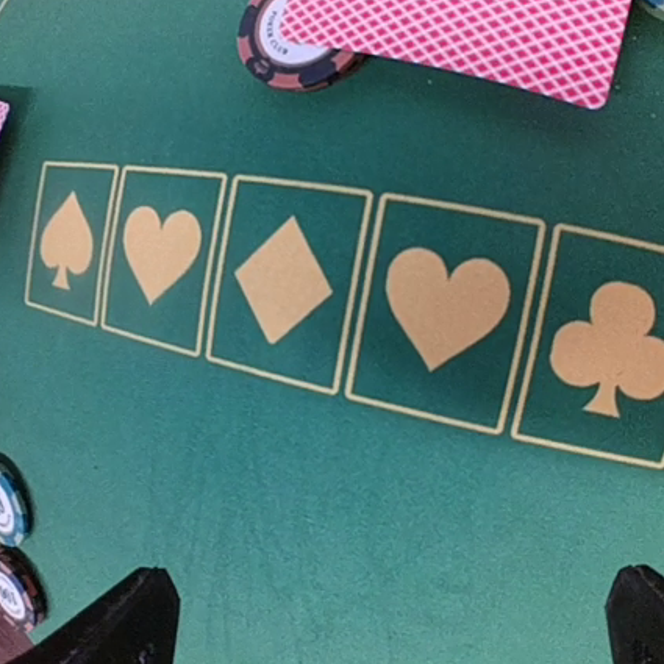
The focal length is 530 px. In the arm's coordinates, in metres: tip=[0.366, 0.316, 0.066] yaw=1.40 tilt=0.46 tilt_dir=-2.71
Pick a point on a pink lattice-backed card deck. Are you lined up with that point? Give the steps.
Pink lattice-backed card deck: pixel (535, 24)
Where the gripper would land: (440, 517)
Offset right in the picture ~ 0.029 m
Offset up in the picture ~ 0.127 m
Picture right, in the arm's axes = (cos(yaw), sin(yaw)) = (cos(1.40), sin(1.40)) = (0.170, 0.985)
Picture up, in the arm's axes = (-sin(yaw), cos(yaw)) = (-0.985, 0.170)
Move = offset right * picture right + offset up * picture up = 0.029 * (0.170, 0.985) + 0.127 * (-0.985, 0.170) = (-0.120, 0.050) m
Target = tip + move = (0.366, 0.316) + (-0.120, 0.050) = (0.246, 0.366) m
Length of the move = sqrt((-0.120)**2 + 0.050**2) = 0.130 m
Lined up (within 0.02 m)? 0.130 >= 0.02, so no
